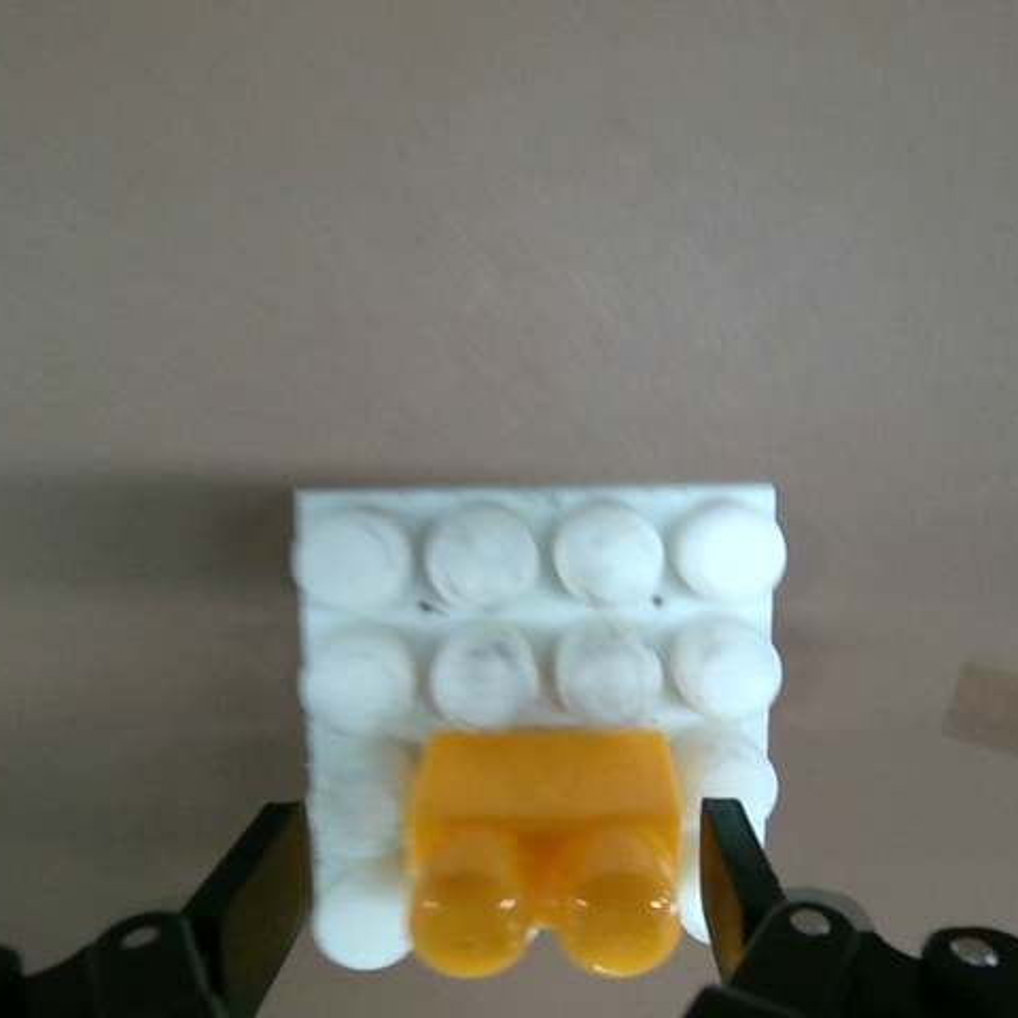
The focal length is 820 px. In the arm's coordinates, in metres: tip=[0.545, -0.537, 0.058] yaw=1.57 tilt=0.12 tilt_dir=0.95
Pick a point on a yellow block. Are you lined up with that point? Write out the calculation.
Yellow block: pixel (541, 836)
Spot straight below the gripper: (502, 766)
Gap right in the picture: about 0.008 m
Gap up in the picture: about -0.010 m
Picture right, in the arm's axes = (cos(yaw), sin(yaw)) = (cos(1.57), sin(1.57)) = (0.001, 1.000)
Picture up, in the arm's axes = (-sin(yaw), cos(yaw)) = (-1.000, 0.001)
Move = gap right * picture right + gap up * picture up = 0.008 * (0.001, 1.000) + (-0.010) * (-1.000, 0.001) = (0.010, 0.008) m
Goal = tip + move = (0.545, -0.537) + (0.010, 0.008) = (0.555, -0.529) m
Distance to move = sqrt(0.010^2 + 0.008^2) = 0.013 m
Lined up (within 0.02 m)? 0.013 < 0.02, so yes
